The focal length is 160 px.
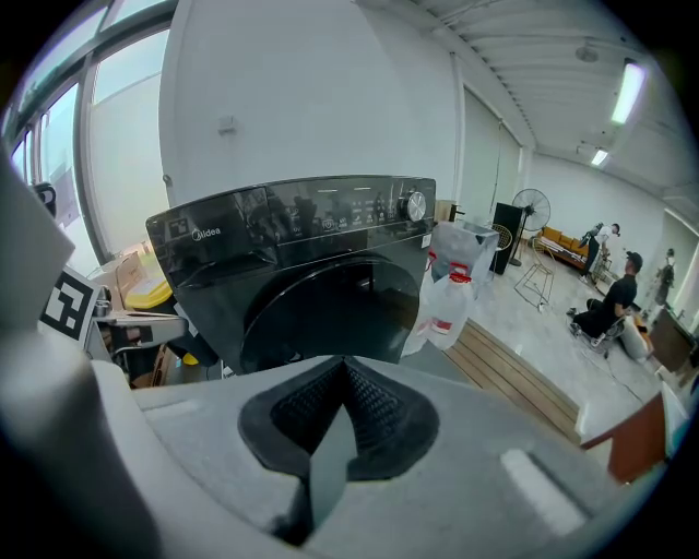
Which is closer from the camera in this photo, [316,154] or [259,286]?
[259,286]

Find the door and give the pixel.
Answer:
(329,318)

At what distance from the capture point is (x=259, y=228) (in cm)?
22.0

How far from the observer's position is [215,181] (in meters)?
0.645

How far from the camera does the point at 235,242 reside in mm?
213

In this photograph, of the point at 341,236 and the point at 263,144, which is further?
the point at 263,144

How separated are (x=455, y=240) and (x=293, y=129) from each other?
1448 mm

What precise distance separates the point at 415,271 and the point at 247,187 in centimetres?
42.5

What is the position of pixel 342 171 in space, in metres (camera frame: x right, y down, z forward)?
(-0.029, -0.643, 0.927)

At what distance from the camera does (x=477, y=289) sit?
58.78 inches

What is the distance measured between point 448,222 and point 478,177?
1341mm

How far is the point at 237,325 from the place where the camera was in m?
0.270

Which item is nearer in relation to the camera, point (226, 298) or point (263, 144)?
point (226, 298)

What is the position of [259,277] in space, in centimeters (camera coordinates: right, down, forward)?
(-14.2, 0.5, 24.9)

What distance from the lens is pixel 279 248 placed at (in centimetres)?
24.5

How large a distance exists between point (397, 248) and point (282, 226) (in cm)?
24.4

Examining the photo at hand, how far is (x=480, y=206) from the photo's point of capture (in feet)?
6.987

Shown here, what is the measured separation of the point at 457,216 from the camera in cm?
145.2
